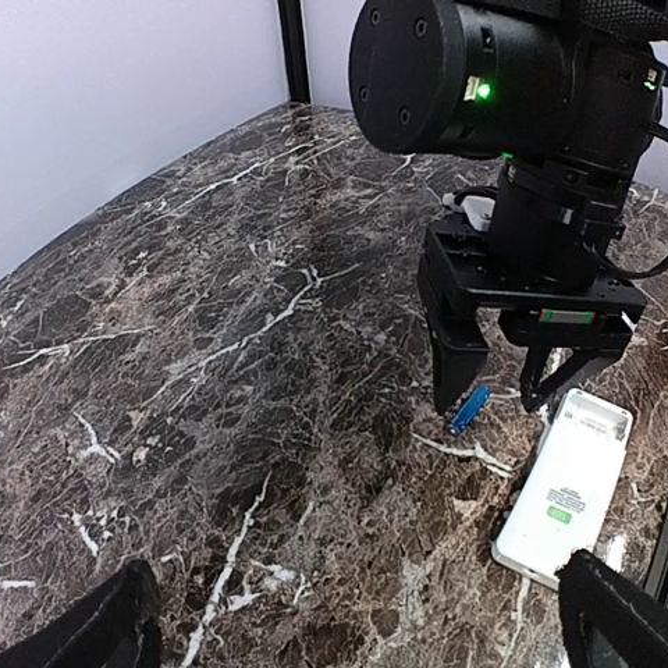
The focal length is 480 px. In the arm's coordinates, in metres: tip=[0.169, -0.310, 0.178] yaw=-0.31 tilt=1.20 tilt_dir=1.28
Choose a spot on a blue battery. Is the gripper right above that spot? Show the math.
Blue battery: at (455, 425)
Spot straight below the gripper: (372, 663)
Offset right in the picture ≈ 0.060 m
Offset up in the picture ≈ 0.151 m
Picture right, in the arm's axes = (cos(yaw), sin(yaw)) = (cos(-0.31), sin(-0.31)) = (0.952, -0.305)
Picture up, in the arm's axes = (-sin(yaw), cos(yaw)) = (0.305, 0.952)
Move = offset right · picture right + offset up · picture up = 0.060 · (0.952, -0.305) + 0.151 · (0.305, 0.952) = (0.103, 0.125) m
Goal = tip + move = (0.169, -0.310) + (0.103, 0.125) = (0.272, -0.185) m
Length of the move = √(0.103² + 0.125²) = 0.162 m
Lined up (within 0.02 m)? 0.162 ≥ 0.02, so no
